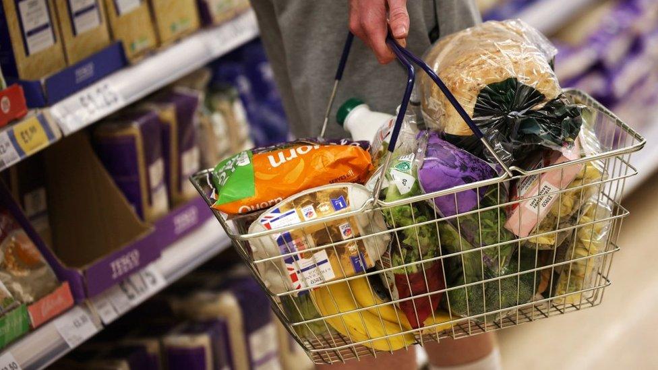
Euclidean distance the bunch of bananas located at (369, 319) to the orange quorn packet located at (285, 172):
0.19 metres
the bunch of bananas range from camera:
1.23 metres
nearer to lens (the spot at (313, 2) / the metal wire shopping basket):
the metal wire shopping basket
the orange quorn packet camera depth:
1.21 metres
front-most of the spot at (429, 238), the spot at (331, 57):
the spot at (429, 238)
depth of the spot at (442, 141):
1.22 metres
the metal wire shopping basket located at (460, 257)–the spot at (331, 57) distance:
0.36 metres
